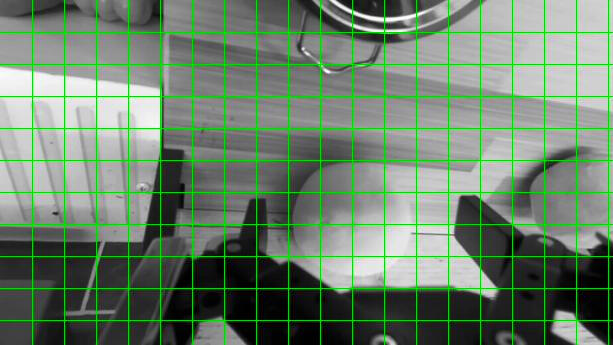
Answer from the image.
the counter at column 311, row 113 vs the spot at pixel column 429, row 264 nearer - The counter at column 311, row 113
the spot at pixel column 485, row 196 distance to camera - 24.7 centimetres
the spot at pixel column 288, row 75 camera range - 16.7 centimetres
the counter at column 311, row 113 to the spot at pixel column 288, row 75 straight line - 2.4 centimetres
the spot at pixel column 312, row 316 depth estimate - 7.7 centimetres
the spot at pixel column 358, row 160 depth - 20.8 centimetres
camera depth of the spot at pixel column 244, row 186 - 20.8 centimetres
